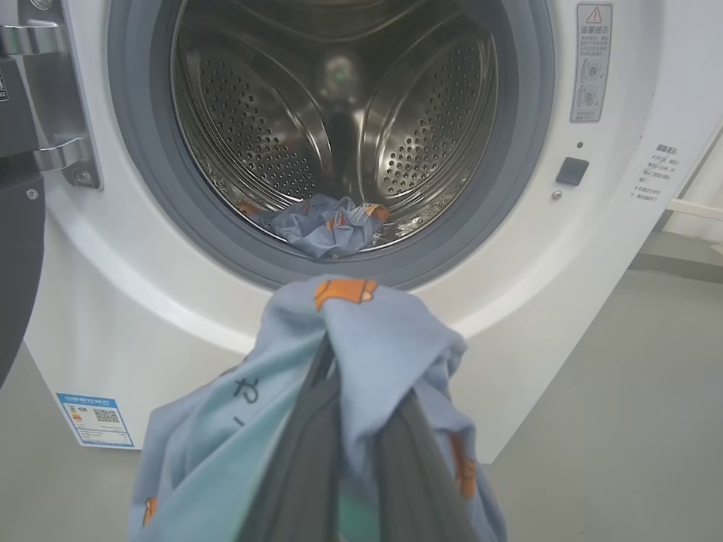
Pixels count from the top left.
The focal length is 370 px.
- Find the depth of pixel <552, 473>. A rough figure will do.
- 55 centimetres
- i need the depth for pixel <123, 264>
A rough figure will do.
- 32 centimetres
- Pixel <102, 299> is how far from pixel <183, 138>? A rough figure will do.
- 16 centimetres
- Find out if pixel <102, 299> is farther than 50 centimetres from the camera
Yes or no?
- no
